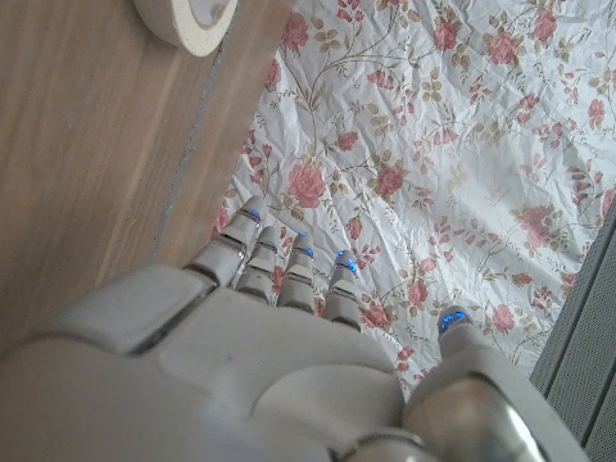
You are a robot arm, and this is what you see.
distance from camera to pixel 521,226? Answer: 626 mm.
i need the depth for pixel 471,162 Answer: 602 mm.
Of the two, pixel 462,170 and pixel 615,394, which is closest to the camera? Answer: Pixel 462,170.
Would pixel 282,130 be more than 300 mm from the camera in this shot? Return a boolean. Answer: True
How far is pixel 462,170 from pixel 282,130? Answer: 388 mm.
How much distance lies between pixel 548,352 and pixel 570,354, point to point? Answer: 82 mm.
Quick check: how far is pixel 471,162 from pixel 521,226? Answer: 188 mm.
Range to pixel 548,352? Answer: 1239 mm.
